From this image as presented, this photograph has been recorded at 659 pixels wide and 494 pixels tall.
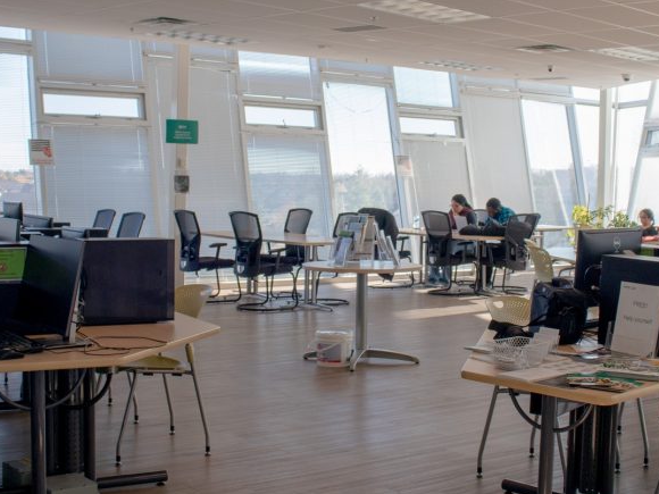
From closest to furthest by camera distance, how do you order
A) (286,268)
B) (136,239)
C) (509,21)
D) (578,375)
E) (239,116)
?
1. (578,375)
2. (136,239)
3. (509,21)
4. (286,268)
5. (239,116)

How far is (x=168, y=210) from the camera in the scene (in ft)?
42.0

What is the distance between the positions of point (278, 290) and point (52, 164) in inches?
127

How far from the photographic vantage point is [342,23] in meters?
9.34

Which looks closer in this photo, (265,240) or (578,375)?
(578,375)

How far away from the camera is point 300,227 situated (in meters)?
11.8

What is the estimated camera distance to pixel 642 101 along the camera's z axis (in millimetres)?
16287

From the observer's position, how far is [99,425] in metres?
5.57

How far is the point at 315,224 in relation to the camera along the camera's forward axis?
14.3 metres

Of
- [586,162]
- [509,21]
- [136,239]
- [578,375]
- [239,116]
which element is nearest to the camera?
[578,375]

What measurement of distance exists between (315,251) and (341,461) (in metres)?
6.24

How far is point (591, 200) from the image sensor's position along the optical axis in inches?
678

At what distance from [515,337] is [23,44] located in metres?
10.2

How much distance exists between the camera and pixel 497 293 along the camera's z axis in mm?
12262

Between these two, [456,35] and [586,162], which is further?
[586,162]

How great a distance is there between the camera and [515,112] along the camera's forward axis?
1650 centimetres

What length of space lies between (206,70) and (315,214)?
262 centimetres

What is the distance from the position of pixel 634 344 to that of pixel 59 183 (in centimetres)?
986

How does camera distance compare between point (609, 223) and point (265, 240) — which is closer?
point (265, 240)

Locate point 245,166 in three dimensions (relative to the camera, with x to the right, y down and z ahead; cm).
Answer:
(-118, -115, 1356)

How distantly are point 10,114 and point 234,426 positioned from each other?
26.3 feet

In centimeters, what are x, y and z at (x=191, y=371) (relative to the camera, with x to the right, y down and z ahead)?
(-74, 67, 510)

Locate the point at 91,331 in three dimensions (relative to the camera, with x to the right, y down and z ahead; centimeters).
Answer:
(-105, 38, 427)
